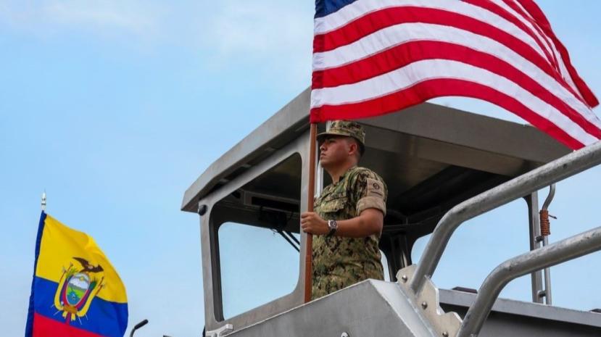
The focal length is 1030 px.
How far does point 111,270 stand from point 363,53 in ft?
24.3

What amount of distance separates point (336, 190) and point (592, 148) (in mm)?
2133

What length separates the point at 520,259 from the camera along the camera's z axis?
304cm

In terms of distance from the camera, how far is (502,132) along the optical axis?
18.5 feet

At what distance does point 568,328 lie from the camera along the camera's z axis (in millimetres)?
4422

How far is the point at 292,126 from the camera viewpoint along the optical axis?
5363mm

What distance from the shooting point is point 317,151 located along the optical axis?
17.0 ft

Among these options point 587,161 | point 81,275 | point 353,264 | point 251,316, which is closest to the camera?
point 587,161

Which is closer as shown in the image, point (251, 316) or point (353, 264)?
point (353, 264)

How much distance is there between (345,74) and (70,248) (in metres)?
6.99

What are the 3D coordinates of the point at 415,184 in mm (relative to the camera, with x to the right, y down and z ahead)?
(682, 94, 6105)

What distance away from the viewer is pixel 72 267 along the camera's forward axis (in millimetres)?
11531

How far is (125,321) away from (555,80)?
7.39 m

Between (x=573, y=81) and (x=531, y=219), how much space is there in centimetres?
83

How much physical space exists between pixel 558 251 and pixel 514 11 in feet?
9.83

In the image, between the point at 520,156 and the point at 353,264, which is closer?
the point at 353,264

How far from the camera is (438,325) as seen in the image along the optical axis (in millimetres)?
3564

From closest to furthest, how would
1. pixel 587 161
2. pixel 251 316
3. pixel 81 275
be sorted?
pixel 587 161, pixel 251 316, pixel 81 275

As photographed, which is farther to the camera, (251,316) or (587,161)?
(251,316)

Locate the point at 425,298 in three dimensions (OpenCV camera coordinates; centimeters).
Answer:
(45, 46, 367)

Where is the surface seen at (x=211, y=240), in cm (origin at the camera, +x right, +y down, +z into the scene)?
(-55, 44, 633)

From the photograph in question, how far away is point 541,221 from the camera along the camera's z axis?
5797 mm

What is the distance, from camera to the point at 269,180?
597 centimetres
